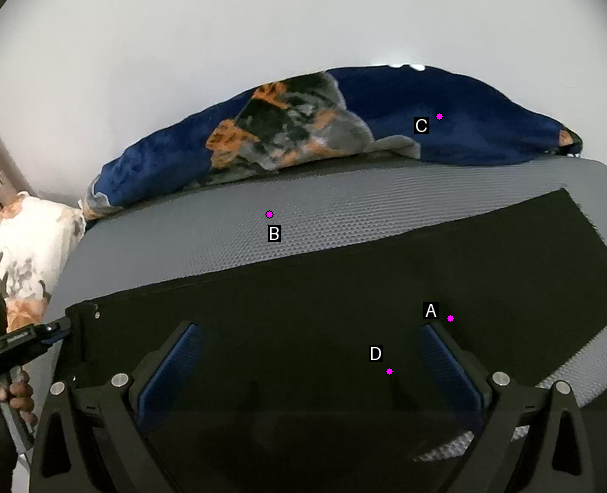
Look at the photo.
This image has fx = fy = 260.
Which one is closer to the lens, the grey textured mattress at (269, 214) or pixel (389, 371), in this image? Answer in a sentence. Of the grey textured mattress at (269, 214) and pixel (389, 371), the lower depth value goes to pixel (389, 371).
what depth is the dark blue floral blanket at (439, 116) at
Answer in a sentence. The dark blue floral blanket at (439, 116) sits 266mm from the camera.
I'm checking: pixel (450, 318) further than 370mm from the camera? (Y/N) N
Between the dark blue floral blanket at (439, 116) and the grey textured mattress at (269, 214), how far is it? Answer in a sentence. Between the grey textured mattress at (269, 214) and the dark blue floral blanket at (439, 116), the distance is 250mm.
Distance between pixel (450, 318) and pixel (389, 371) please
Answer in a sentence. Pixel (450, 318) and pixel (389, 371) are 67mm apart.
